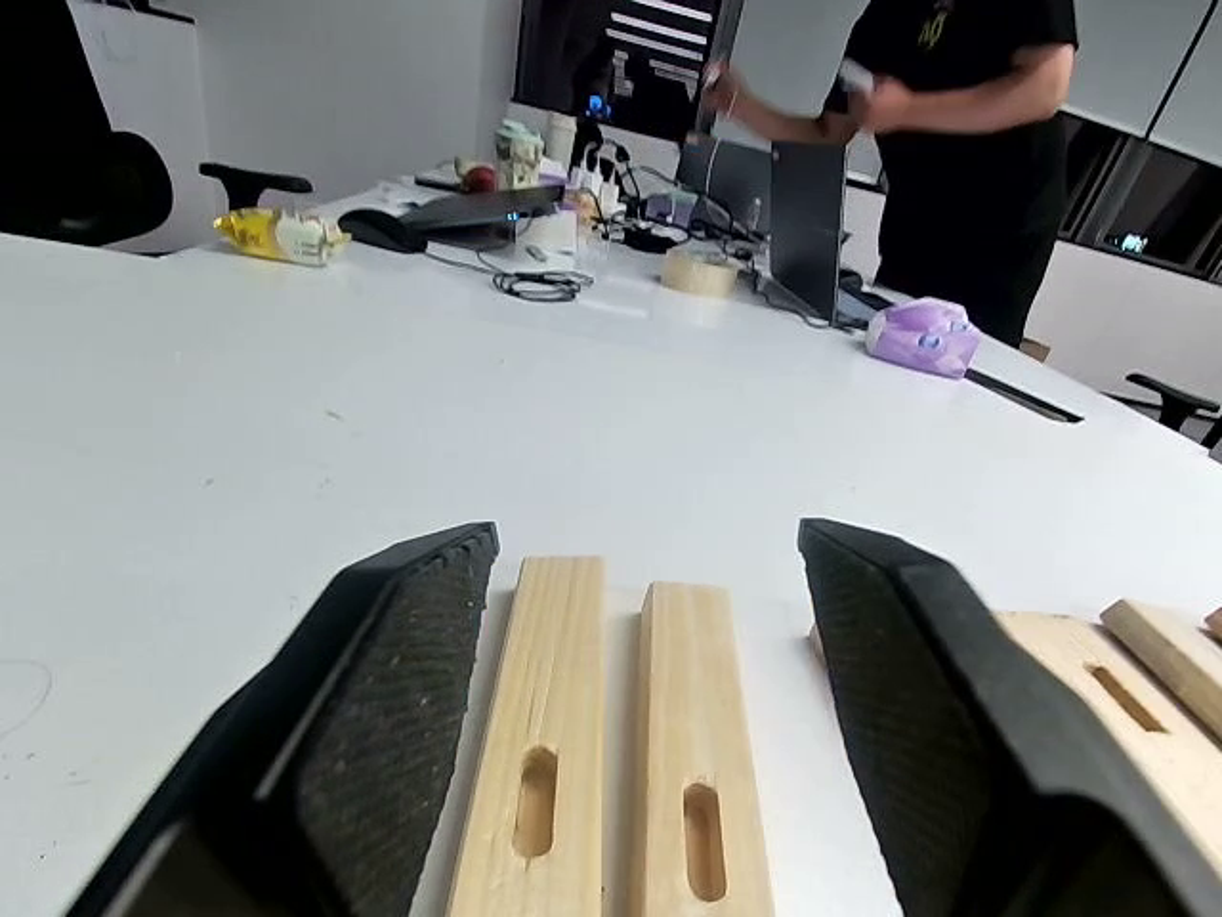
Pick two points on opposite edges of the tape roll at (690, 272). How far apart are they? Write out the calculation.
True size ≈ 11.0 cm
Edges: (663, 267), (736, 279)
Size in pixels = √((736 - 663)² + (279 - 267)²) = 74 px
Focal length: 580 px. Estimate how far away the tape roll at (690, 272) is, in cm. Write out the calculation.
Depth = focal length · true size / size in pixels = 580 · 11.0 / 74 = 86.2 cm
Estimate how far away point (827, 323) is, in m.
0.877
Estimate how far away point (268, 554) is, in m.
0.229
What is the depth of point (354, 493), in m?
0.274
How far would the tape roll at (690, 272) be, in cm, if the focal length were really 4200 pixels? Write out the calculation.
Depth = focal length · true size / size in pixels = 4200 · 11.0 / 74 = 624.3 cm
